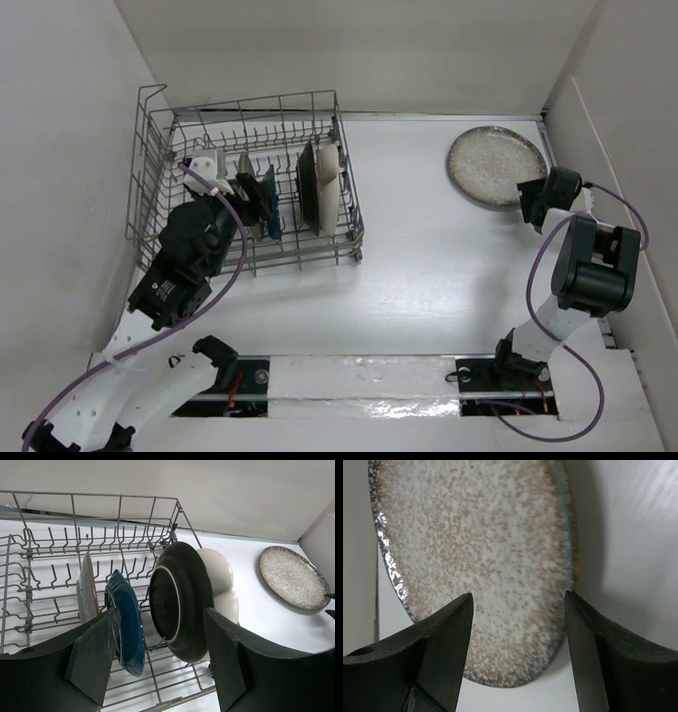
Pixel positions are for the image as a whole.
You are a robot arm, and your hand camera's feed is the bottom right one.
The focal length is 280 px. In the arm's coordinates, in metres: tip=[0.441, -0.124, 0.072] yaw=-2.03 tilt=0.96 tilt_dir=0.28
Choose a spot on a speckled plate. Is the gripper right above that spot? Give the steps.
Speckled plate: at (471, 526)
Going straight down, the gripper lands at: (559, 584)
Offset right in the picture ≈ -0.095 m
Offset up in the picture ≈ 0.031 m
Picture right, in the arm's axes = (cos(yaw), sin(yaw)) = (cos(-2.03), sin(-2.03)) = (-0.443, -0.896)
Picture up, in the arm's axes = (-sin(yaw), cos(yaw)) = (0.896, -0.443)
Move = offset right × picture right + offset up × picture up = -0.095 × (-0.443, -0.896) + 0.031 × (0.896, -0.443) = (0.070, 0.071) m
Target = tip + move = (0.441, -0.124) + (0.070, 0.071) = (0.511, -0.053) m
Length of the move = √(0.070² + 0.071²) = 0.100 m
Lined up (within 0.02 m)? 0.100 ≥ 0.02, so no
